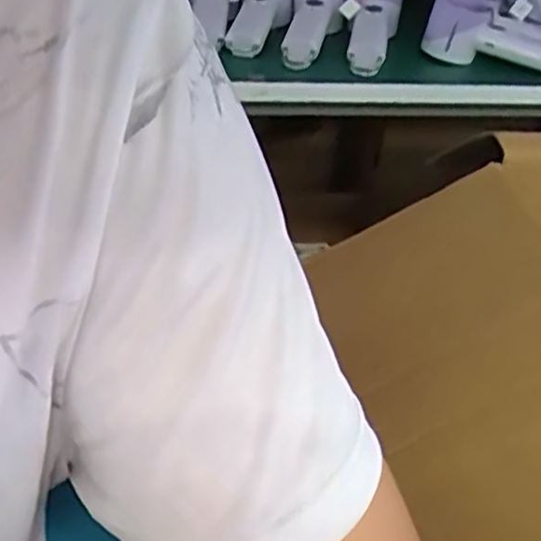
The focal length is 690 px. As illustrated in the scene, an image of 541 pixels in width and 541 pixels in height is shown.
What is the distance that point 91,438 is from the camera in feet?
0.775

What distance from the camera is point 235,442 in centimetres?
22.2

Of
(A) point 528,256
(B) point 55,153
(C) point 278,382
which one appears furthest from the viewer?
(A) point 528,256

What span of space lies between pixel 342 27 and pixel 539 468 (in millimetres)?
570

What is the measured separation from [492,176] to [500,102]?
11.5 cm

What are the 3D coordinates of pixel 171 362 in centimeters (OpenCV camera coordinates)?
(-3.1, 2.9, 21.6)

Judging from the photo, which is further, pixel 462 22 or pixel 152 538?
pixel 462 22

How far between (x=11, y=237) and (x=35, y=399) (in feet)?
0.187

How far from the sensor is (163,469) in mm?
224

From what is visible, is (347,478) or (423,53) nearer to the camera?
(347,478)

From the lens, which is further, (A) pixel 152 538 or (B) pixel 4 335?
(A) pixel 152 538

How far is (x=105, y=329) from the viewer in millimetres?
214

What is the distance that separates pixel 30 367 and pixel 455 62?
0.706 meters

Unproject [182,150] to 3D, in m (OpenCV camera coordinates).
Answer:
(-0.026, -0.036, 0.206)

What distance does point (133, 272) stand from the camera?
0.684 ft

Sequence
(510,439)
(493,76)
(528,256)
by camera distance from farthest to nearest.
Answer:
1. (493,76)
2. (528,256)
3. (510,439)

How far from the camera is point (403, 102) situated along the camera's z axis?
2.465 ft

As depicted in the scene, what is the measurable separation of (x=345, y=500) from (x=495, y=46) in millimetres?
635

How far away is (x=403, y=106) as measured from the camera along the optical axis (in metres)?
0.747

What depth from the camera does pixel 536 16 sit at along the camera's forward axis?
822mm

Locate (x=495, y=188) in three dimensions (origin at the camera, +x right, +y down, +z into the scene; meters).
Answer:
(0.209, -0.076, 0.635)

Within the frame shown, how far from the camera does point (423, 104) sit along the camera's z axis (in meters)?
0.743

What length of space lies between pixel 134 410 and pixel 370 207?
1211 millimetres
